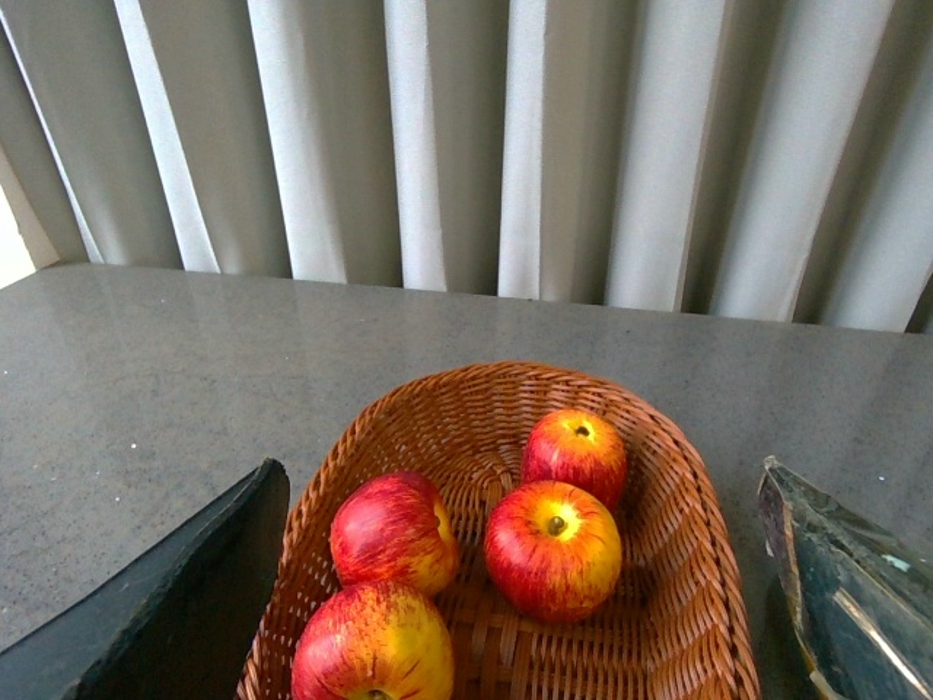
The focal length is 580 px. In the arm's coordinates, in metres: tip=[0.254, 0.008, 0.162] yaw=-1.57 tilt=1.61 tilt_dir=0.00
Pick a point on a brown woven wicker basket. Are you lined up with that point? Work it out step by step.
Brown woven wicker basket: at (668, 638)
Spot straight below the gripper: below the image
Gap right in the image ~ 0.103 m
Gap up in the image ~ 0.120 m
Image right, in the arm's axes = (cos(yaw), sin(yaw)) = (cos(-1.57), sin(-1.57)) = (0.001, -1.000)
Image up, in the arm's axes = (-sin(yaw), cos(yaw)) = (1.000, 0.001)
Move = gap right * image right + gap up * image up = 0.103 * (0.001, -1.000) + 0.120 * (1.000, 0.001) = (0.120, -0.103) m
Target = tip + move = (0.254, 0.008) + (0.120, -0.103) = (0.374, -0.095) m
Length of the move = sqrt(0.120**2 + (-0.103)**2) = 0.158 m
Lined up (within 0.02 m)? 0.158 >= 0.02, so no
